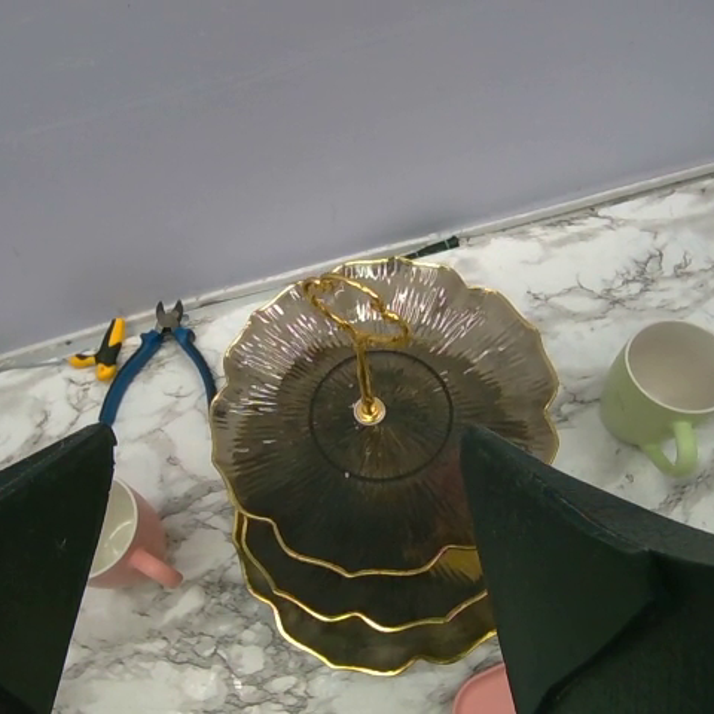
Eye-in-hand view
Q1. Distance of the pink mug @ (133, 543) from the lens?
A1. about 42.8 cm

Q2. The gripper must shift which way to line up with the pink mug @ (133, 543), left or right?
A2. left

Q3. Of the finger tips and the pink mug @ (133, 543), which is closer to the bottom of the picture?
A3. the pink mug @ (133, 543)

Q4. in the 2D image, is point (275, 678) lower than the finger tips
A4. yes

